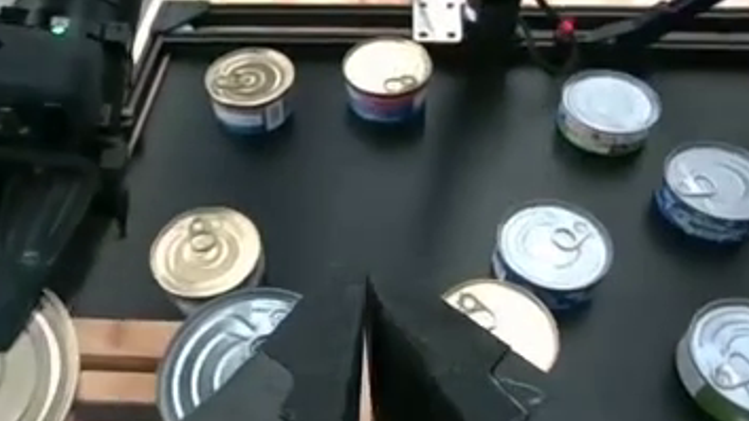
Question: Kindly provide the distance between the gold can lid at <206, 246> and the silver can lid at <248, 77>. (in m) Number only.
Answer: 0.202

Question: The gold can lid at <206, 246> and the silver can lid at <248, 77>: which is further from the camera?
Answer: silver can lid

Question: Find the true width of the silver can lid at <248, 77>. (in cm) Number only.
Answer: 8.6

